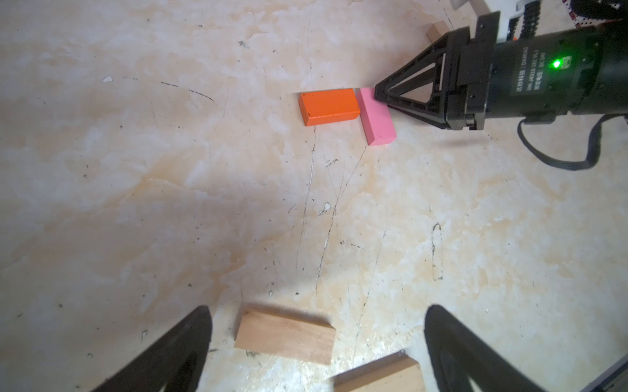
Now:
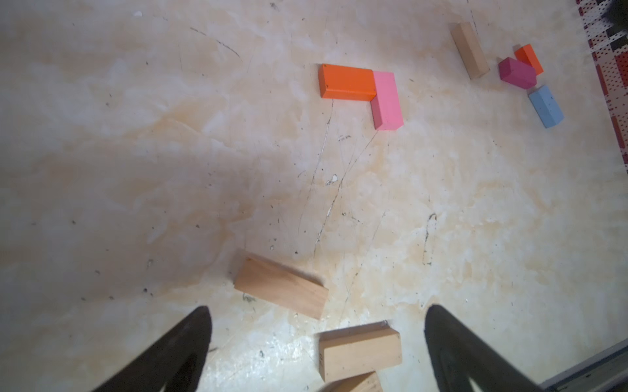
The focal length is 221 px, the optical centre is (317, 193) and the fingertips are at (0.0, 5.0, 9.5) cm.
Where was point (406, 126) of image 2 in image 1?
[397, 138]
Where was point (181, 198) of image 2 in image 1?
[170, 258]
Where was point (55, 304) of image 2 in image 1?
out of view
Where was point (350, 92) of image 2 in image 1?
[333, 115]
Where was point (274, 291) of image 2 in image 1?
[277, 342]
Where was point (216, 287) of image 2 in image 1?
[216, 347]
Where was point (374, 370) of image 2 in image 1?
out of view
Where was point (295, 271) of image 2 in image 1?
[298, 314]
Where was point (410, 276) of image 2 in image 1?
[422, 295]
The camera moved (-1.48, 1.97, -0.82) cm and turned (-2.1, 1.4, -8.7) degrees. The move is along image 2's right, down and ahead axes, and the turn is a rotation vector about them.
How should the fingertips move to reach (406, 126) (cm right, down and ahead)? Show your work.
Match in image 1: (397, 138)
Lens distortion: small, but non-square pixels can throw off triangulation
Estimated depth ~ 26.8 cm
Right of the camera ~ 10.8 cm
Down from the camera ~ -7.7 cm
From the fingertips = (right, down, depth) - fingertips = (10.8, -7.7, 26.8) - (0.0, 5.0, 9.5) = (10.8, -12.7, 17.3) cm
If I closed now, would that point be between the fingertips? no
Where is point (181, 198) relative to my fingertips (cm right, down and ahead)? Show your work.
Match in image 1: (170, 258)
Lens distortion: small, but non-square pixels can throw off triangulation
Estimated depth ~ 17.9 cm
Right of the camera = (x - centre x) * depth / focal length = (181 - 317) * 17.9 / 221 = -11.0 cm
Down from the camera = (y - centre y) * depth / focal length = (198 - 193) * 17.9 / 221 = 0.4 cm
From the fingertips = (right, down, depth) - fingertips = (-11.0, 0.4, 17.9) - (0.0, 5.0, 9.5) = (-11.0, -4.6, 8.4) cm
If I closed now, would that point be between the fingertips? no
